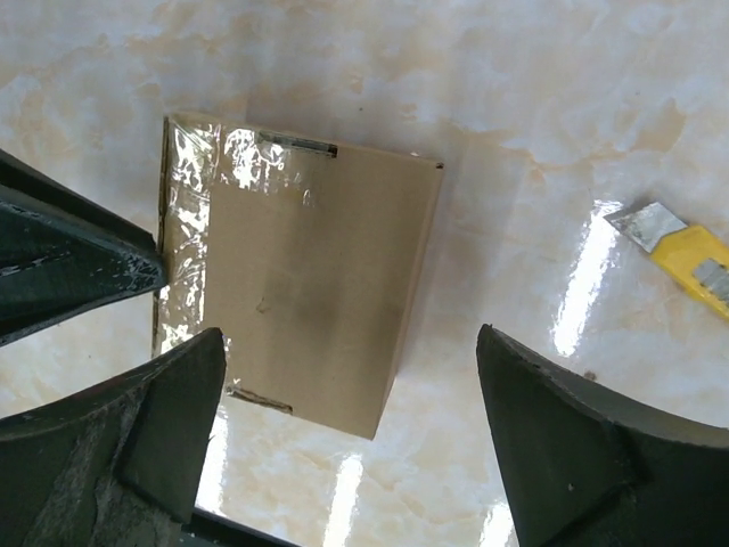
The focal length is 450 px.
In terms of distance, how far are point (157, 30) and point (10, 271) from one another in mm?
145

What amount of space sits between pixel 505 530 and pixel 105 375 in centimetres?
25.8

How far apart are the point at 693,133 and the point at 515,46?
0.082 m

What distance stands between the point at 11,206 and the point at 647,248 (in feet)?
0.796

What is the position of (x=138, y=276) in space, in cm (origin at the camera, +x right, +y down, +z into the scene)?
(-8.9, 0.0, 17.4)

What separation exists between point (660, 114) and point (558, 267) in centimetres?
7.5

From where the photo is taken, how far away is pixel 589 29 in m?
0.183

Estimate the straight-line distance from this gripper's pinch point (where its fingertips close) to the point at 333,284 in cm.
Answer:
2.8

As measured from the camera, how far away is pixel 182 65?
0.224 metres

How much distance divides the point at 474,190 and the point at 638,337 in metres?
0.103

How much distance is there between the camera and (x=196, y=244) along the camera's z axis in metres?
0.177

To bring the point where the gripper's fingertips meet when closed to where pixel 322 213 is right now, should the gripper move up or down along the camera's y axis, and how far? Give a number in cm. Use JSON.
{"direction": "up", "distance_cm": 4.3}

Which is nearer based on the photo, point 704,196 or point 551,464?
point 551,464

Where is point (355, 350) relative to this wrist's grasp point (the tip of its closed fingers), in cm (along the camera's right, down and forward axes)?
(0.0, 0.8, 2.4)

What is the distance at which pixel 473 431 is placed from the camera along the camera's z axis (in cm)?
23.6

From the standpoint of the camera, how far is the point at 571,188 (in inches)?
7.81

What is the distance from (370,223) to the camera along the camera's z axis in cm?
16.1

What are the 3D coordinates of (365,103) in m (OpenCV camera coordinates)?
(0.000, -0.082, 0.209)

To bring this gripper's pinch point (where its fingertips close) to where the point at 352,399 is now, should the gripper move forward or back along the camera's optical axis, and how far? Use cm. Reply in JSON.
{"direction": "forward", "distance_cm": 2.9}

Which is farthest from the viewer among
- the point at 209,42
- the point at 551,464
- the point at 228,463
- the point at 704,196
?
the point at 228,463

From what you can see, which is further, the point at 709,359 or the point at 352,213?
the point at 709,359

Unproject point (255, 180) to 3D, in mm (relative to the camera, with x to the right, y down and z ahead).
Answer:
(-40, -36, 166)

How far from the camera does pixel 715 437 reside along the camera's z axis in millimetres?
67

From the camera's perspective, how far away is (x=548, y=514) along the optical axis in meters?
0.092

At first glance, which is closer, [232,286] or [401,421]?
[232,286]

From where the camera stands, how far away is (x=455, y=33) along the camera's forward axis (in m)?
0.194

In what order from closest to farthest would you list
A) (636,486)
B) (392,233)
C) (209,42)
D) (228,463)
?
1. (636,486)
2. (392,233)
3. (209,42)
4. (228,463)
